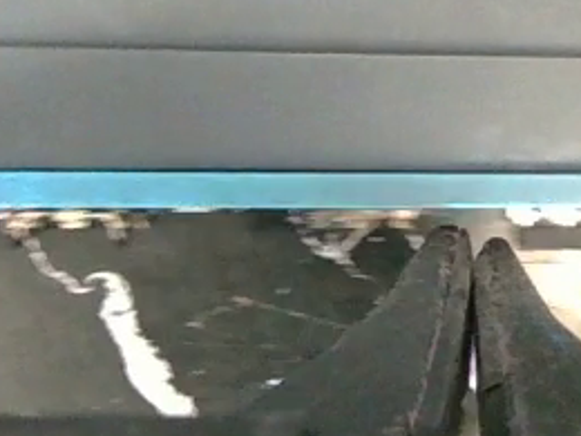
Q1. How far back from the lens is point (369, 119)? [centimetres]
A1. Approximately 12.6 centimetres

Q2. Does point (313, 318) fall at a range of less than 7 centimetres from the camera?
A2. No

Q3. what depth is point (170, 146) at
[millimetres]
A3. Approximately 129 millimetres

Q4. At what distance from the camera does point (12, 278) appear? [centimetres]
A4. Approximately 18.0 centimetres

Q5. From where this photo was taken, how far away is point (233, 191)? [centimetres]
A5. Approximately 13.0 centimetres

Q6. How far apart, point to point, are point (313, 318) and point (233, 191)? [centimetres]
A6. Approximately 5.3 centimetres

